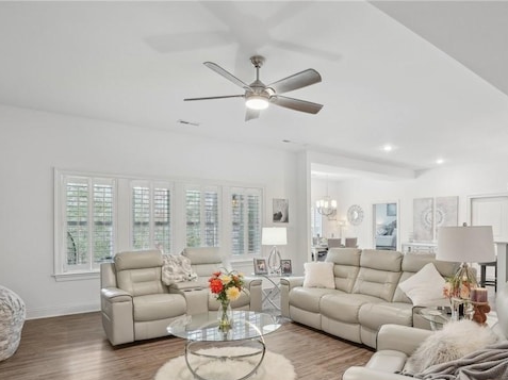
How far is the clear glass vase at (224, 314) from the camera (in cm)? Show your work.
Endpoints: (226, 300), (225, 332)
True size ≈ 29.2 cm
Size in pixels = √((226 - 225)² + (332 - 300)²) = 32 px
Focal length ≈ 350 px
Distance = focal length × true size / size in pixels = 350 × 29.2 / 32 = 319.4 cm
